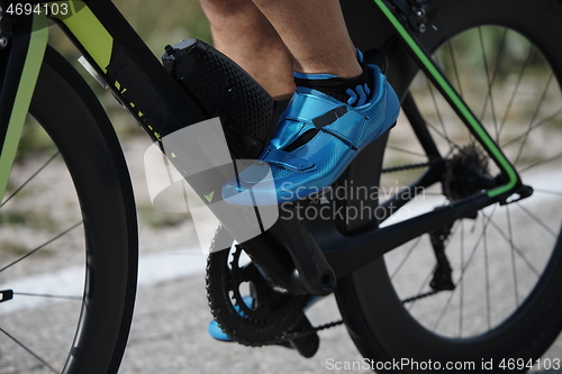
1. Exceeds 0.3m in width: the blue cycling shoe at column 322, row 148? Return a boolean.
false
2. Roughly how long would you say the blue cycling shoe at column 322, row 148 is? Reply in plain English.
Taking its longest dimension, the blue cycling shoe at column 322, row 148 measures about 0.26m.
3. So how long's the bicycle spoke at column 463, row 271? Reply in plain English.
The real-world length of the bicycle spoke at column 463, row 271 comes to approximately 0.26m.
